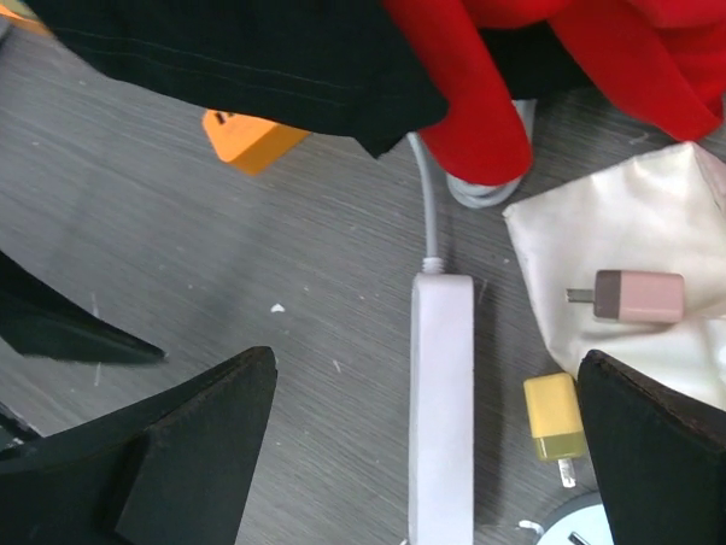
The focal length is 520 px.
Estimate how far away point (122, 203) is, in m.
0.443
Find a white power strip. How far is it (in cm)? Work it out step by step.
Location: (440, 493)
Edge pixels: (410, 410), (473, 410)
Size in the image = 473 − 410 = 63 px
Actual size ≈ 3.5 cm
Depth = focal length × actual size / size in the image = 520 × 3.5 / 63 = 28.9 cm
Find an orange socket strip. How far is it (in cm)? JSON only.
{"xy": [252, 139], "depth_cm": 37.4}
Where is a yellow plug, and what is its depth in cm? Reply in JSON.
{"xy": [550, 394], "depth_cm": 28.1}
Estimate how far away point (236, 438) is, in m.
0.122
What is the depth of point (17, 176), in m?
0.486
